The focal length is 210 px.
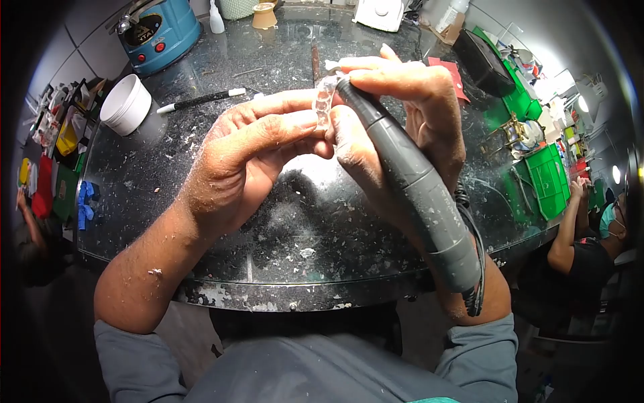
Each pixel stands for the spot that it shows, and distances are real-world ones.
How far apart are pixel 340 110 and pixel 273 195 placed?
14.3 cm

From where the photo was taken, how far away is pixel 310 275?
211 mm

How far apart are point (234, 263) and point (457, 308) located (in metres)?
0.264

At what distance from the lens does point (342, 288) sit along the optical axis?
21.3 centimetres

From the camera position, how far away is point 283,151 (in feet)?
0.606

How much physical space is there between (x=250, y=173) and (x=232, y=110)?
5.4 centimetres

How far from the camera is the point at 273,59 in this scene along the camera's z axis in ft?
0.893

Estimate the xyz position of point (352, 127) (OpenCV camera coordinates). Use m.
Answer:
(0.013, -0.037, 0.105)

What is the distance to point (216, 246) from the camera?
20.1 centimetres

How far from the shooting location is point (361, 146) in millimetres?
103

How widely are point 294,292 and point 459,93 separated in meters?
0.441

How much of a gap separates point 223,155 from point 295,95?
6.3 cm

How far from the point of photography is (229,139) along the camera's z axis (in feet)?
0.341

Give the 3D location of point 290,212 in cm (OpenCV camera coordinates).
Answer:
(-4.0, 1.7, 22.2)

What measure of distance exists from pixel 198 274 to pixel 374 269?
205 mm

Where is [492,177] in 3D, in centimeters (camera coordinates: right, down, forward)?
(29.8, -3.5, 28.5)

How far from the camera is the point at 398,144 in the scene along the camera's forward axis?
0.097 meters

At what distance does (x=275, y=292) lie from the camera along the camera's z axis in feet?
0.663
